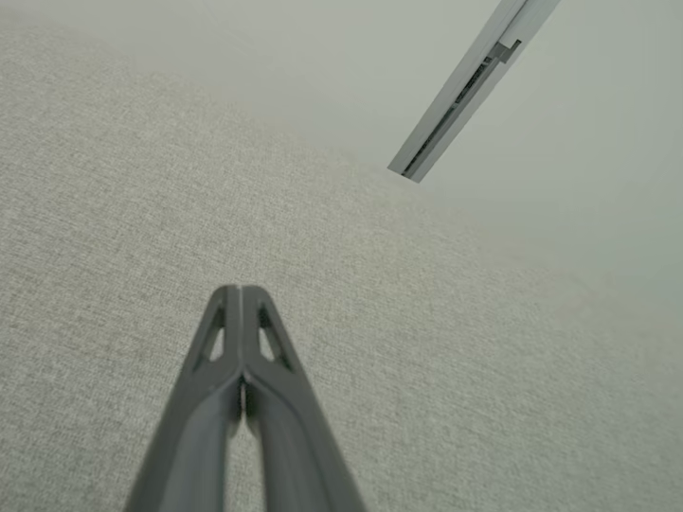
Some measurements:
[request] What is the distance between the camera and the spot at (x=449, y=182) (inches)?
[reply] 35.1 in
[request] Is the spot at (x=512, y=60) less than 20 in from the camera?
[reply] no
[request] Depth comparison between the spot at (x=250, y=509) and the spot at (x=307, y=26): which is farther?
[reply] the spot at (x=307, y=26)
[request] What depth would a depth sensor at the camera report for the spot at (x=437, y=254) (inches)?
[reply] 14.1 in
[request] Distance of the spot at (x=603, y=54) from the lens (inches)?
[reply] 30.3 in
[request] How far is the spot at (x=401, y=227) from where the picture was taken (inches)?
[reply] 14.5 in
